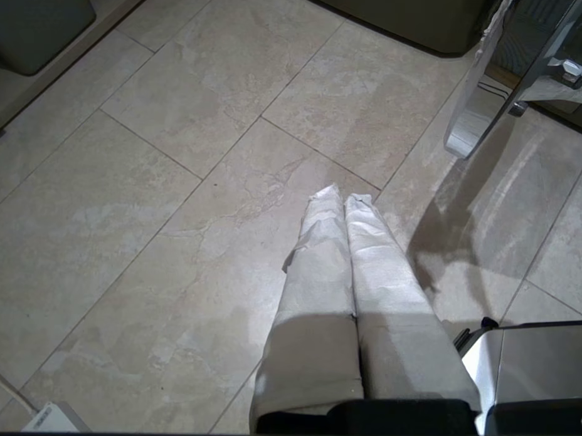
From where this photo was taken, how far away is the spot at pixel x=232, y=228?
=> 844mm.
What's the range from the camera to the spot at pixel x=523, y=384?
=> 487mm.
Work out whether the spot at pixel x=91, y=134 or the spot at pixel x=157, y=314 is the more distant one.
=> The spot at pixel x=91, y=134.
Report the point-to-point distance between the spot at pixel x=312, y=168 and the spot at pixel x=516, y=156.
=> 450mm.
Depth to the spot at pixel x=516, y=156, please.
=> 875mm.
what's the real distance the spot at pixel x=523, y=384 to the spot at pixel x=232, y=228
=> 573mm.
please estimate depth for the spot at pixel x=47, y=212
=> 872mm.
